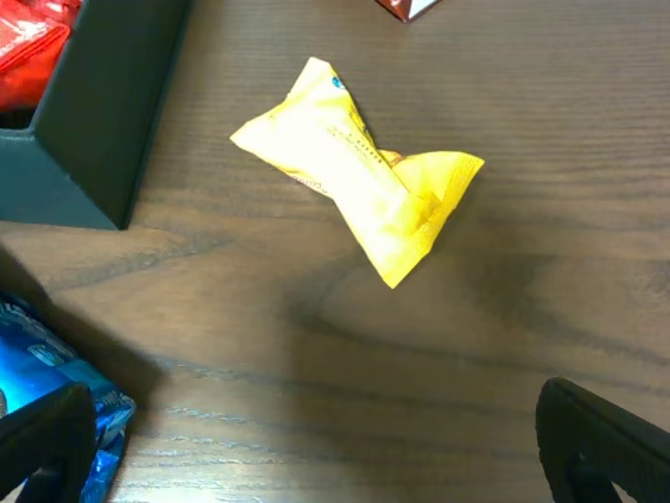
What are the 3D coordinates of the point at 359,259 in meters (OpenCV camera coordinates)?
(0.011, 0.004, 0.219)

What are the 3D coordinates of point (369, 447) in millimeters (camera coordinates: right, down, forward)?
(14, 81, 187)

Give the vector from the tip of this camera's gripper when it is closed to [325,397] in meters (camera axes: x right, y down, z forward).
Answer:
(0.002, 0.028, 0.099)

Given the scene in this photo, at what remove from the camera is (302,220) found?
0.23 metres

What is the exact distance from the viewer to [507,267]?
219 mm

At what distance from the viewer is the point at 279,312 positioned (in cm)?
20.7

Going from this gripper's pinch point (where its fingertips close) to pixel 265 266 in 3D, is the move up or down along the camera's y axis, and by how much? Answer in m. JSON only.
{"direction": "up", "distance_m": 0.027}

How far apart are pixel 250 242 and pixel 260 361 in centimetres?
5.8

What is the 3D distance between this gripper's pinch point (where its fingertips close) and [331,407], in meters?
0.10

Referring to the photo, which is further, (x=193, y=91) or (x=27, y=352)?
(x=193, y=91)

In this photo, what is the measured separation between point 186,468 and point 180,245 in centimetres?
10.0

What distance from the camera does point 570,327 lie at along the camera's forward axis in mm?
209

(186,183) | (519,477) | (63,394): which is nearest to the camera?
(63,394)

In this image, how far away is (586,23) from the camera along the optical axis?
283 millimetres

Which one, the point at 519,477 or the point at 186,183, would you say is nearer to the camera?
the point at 519,477

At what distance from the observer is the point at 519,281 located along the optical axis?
217 millimetres

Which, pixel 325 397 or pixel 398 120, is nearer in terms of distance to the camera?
pixel 325 397

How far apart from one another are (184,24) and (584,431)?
0.29 m

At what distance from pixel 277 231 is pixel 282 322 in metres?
0.05

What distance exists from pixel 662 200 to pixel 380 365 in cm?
16.7

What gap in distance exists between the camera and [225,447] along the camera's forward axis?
185mm

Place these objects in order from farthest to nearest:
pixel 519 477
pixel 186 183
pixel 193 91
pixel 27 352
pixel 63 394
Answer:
1. pixel 193 91
2. pixel 186 183
3. pixel 519 477
4. pixel 27 352
5. pixel 63 394

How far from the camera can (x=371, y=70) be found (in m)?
0.26

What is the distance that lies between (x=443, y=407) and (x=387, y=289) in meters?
0.06

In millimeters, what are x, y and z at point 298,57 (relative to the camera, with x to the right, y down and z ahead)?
(-22, -115, 266)

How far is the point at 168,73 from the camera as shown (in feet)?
0.85

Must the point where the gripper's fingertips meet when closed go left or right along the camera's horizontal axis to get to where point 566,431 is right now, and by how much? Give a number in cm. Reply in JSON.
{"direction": "right", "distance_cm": 4.7}
